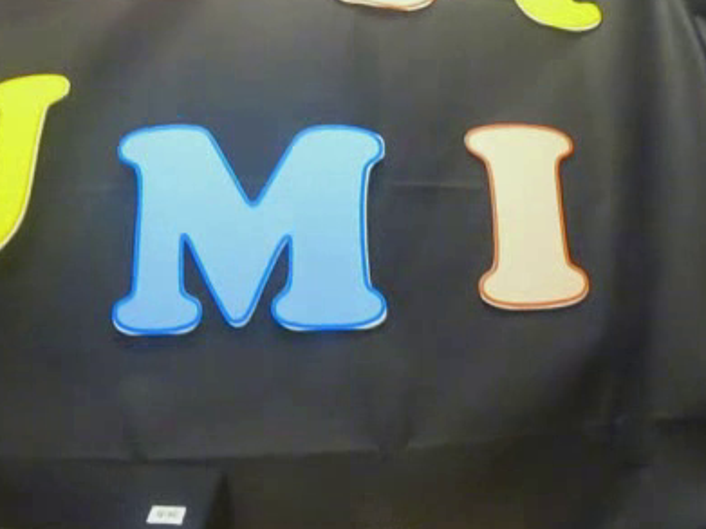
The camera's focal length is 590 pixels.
1. So how far away from us is point (517,116) in this picture? Round it. Reply in plain English.
About 0.79 m.
2. distance from camera to point (678,264)? Round it. Reply in plain English.
Approximately 0.77 m.
3. What's the distance between point (194,188) and point (580,412)? Round it. Reply in plain English.
0.61 m
4. Point (286,118) is how far from the camera? Round it. Reply in plain English.
I'd say 0.73 m.
5. Please tell me the depth of point (557,286) as seen from the camera. Round it. Reply in plain English.
Looks like 0.74 m.
6. Say the depth of point (194,188). Round it. Reply in plain English.
0.69 m, roughly.
